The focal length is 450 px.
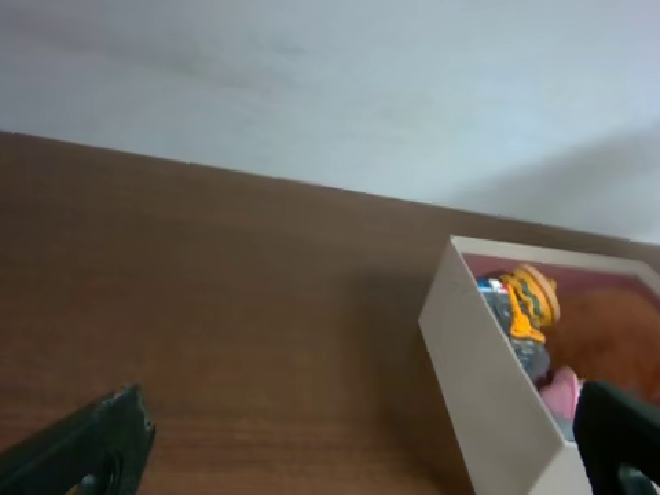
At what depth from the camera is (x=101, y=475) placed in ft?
0.277

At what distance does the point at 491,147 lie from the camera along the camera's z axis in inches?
23.54

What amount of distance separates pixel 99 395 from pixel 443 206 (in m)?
0.495

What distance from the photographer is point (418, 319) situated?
0.404 meters

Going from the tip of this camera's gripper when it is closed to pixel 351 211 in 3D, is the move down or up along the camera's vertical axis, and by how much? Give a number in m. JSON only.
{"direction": "up", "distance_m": 0.081}

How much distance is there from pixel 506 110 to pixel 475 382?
0.417m

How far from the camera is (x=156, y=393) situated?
293 mm

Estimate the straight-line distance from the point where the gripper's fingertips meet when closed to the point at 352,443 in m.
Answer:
0.211

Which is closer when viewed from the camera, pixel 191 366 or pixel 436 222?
pixel 191 366

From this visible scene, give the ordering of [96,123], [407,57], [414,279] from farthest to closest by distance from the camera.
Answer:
1. [96,123]
2. [407,57]
3. [414,279]

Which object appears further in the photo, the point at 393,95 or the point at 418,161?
the point at 418,161

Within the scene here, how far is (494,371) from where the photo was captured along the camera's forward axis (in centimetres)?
26.3

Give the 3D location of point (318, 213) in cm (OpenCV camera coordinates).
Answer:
(-1.3, -4.1, 55.2)

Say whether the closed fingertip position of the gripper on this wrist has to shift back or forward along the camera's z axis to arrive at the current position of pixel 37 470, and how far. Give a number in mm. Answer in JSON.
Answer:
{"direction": "back", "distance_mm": 27}

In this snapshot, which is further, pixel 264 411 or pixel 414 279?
pixel 414 279

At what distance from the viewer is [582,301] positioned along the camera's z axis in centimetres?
34.3

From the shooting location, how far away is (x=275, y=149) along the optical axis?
0.597 metres

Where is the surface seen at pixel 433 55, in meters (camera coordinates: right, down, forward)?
(0.128, -0.235, 0.537)

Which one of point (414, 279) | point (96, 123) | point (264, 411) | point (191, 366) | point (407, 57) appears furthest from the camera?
point (96, 123)

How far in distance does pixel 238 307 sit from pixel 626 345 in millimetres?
303

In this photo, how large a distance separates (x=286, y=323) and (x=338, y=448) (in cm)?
11.9

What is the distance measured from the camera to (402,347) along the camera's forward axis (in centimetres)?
37.1

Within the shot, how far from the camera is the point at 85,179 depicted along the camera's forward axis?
0.516 metres

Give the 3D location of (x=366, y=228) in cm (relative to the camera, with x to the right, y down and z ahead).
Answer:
(4.5, -2.2, 54.0)

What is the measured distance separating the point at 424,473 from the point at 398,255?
0.265 metres

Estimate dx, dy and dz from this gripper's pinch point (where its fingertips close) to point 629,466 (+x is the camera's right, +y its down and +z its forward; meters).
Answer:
(0.047, 0.005, -0.020)

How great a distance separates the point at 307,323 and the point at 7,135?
1.524 feet
